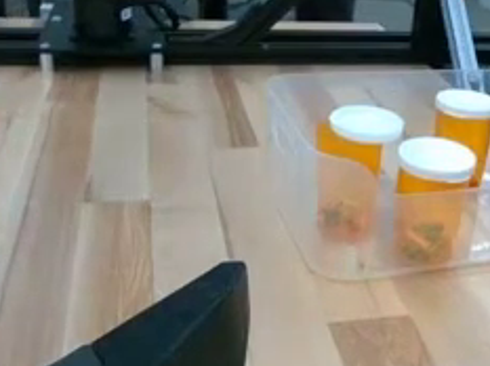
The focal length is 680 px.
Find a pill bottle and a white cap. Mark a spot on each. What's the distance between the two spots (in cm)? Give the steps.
Pill bottle: at (465, 106), depth ≈ 43.1 cm
White cap: at (438, 158), depth ≈ 39.6 cm
Gap in the image plane ≈ 4.0 cm
Depth gap = 43.1 - 39.6 = 3.5 cm
Total distance = sqrt(gap in the image plane^2 + depth gap^2) = sqrt(4.0^2 + 3.5^2) = 5.3 cm
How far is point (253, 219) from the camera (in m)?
0.46
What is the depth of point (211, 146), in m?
0.55
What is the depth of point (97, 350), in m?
0.07
